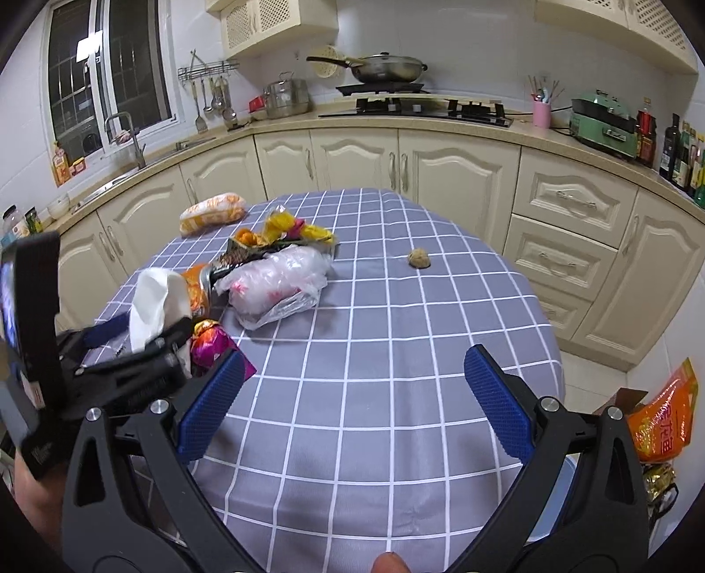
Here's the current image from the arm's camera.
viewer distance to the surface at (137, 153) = 103.1 centimetres
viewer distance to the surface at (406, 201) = 42.1 centimetres
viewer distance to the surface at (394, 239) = 33.6 centimetres
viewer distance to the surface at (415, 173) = 87.3 centimetres
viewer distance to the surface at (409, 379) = 18.5 centimetres
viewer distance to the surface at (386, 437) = 15.2 centimetres
